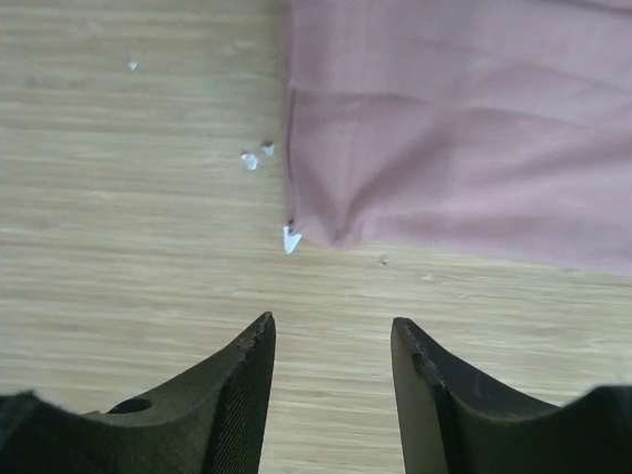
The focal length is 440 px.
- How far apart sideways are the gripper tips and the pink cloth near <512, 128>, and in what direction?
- 7.3 centimeters right
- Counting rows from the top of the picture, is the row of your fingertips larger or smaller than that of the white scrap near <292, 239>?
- larger
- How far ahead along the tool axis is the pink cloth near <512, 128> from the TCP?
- 7.9 centimeters
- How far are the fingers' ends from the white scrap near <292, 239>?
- 7.8 centimeters
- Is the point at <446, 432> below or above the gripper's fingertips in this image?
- below
